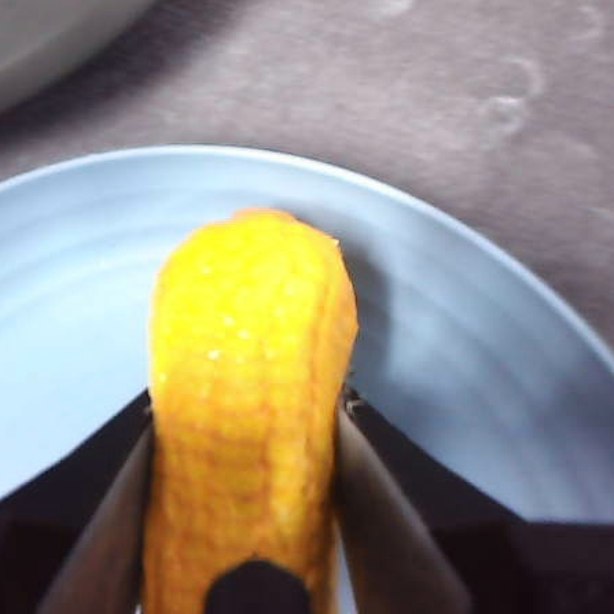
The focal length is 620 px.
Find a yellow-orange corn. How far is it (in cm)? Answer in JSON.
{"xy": [253, 315], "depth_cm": 10.5}
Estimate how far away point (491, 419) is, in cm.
13.2
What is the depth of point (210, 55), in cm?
17.2
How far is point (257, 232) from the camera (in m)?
0.115
